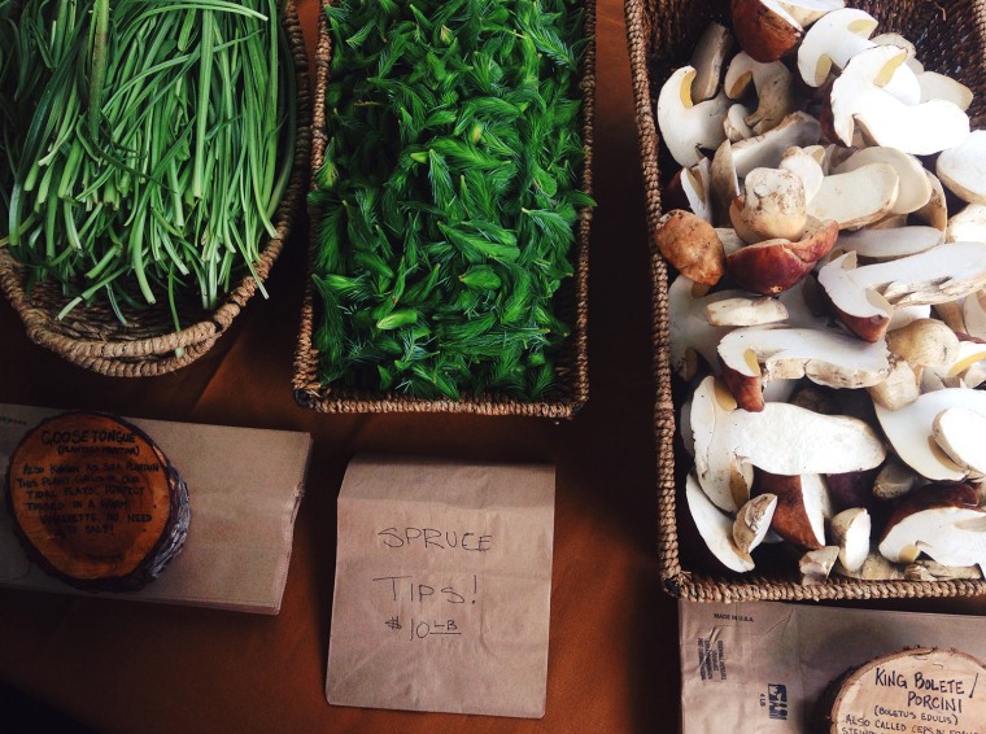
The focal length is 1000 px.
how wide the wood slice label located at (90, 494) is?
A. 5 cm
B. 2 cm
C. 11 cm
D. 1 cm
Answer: C
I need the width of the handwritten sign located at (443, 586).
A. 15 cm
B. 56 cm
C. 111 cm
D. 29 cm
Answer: A
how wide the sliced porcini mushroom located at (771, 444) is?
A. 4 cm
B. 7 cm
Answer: B
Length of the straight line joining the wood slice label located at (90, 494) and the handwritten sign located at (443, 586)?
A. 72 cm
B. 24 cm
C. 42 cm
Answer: B
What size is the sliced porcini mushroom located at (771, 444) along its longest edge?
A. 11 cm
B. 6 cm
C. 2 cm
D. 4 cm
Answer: A
